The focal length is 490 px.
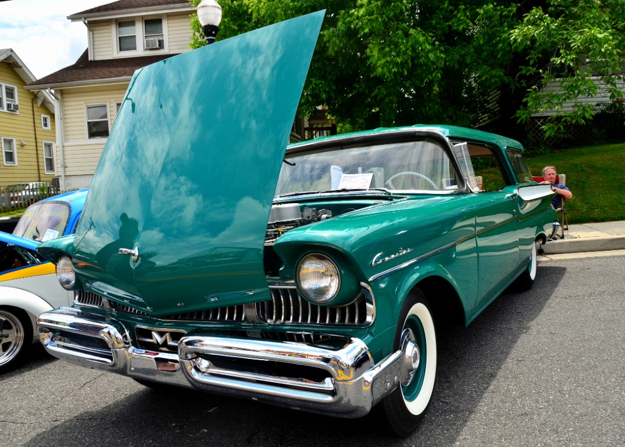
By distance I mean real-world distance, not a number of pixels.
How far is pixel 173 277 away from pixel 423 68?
810cm

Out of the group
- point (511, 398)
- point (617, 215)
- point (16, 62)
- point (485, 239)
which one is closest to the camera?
point (511, 398)

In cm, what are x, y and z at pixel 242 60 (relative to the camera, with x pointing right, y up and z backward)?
(-35, 81, -241)

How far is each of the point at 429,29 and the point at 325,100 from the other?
8.79 feet

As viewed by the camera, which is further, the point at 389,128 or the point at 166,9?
the point at 166,9

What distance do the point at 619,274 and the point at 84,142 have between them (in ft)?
54.3

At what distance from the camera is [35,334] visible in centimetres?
390

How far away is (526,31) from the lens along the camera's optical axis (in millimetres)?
8164

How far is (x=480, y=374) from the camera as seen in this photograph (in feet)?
10.0

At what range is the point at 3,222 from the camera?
4938 mm

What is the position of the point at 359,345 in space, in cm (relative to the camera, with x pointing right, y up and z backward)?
(18, -48, -188)

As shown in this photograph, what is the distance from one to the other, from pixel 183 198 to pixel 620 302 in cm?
406

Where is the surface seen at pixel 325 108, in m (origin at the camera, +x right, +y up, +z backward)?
(0.37, 3.30, -13.97)

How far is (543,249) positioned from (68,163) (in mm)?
15674

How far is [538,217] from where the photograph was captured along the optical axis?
4.86 meters

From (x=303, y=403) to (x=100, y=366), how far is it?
3.74 ft

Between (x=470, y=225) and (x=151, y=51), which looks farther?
(x=151, y=51)

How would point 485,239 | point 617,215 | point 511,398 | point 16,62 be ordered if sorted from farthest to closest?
point 16,62 > point 617,215 > point 485,239 > point 511,398

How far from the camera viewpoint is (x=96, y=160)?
17.0 m

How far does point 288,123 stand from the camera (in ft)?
7.23

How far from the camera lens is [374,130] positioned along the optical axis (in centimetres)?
345

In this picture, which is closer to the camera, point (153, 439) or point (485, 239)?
point (153, 439)

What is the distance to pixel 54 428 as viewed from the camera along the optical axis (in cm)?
269
